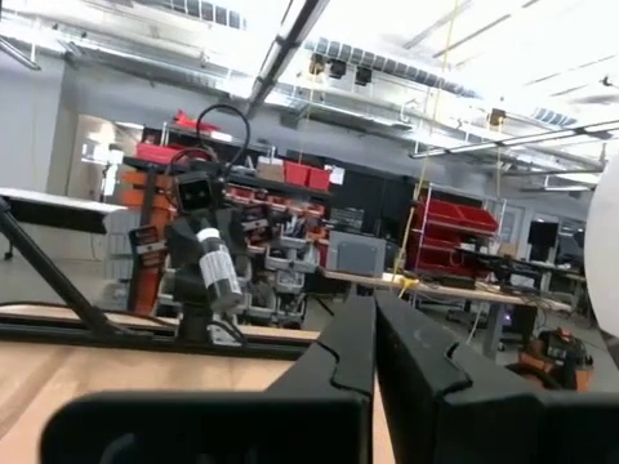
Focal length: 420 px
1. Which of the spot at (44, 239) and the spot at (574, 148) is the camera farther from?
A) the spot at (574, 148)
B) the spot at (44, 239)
A)
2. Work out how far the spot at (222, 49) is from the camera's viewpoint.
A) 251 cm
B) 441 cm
B)
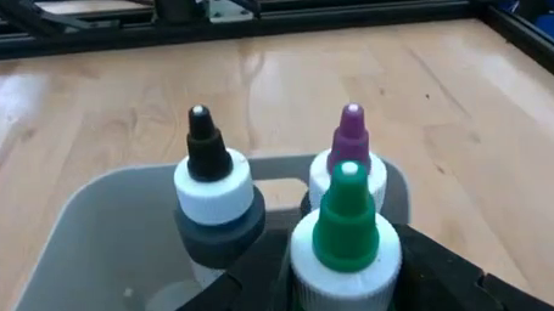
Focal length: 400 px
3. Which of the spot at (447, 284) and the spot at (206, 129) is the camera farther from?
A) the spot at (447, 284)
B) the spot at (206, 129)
B)
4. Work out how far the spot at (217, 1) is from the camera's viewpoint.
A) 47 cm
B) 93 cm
A)
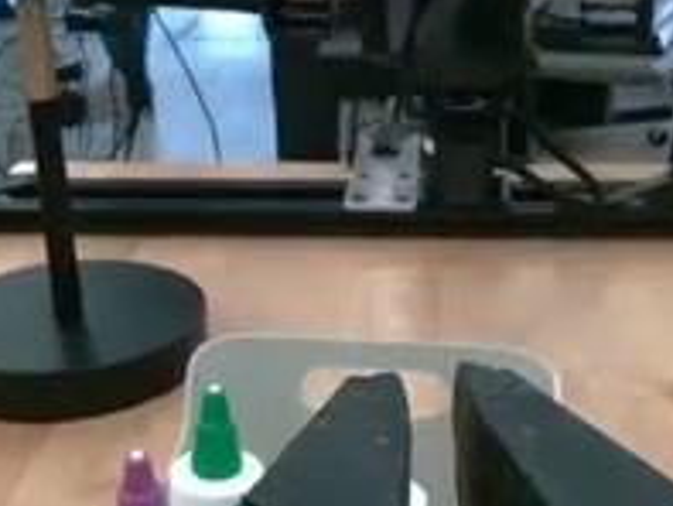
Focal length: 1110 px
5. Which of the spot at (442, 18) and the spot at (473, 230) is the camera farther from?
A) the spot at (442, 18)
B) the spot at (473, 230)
B)
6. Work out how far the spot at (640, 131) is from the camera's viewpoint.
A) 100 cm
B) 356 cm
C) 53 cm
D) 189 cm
A)
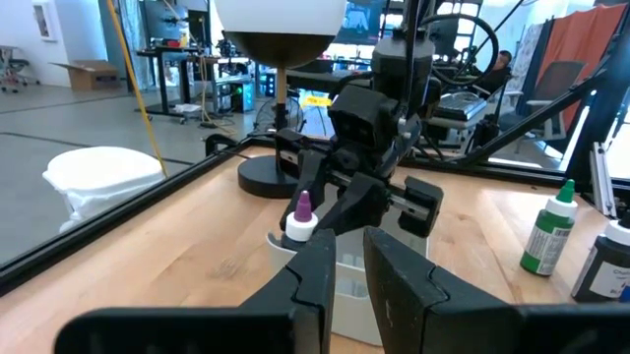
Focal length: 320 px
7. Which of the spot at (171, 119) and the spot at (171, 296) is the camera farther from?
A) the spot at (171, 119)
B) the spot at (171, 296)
A)
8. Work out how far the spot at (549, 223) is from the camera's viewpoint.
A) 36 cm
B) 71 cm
A)
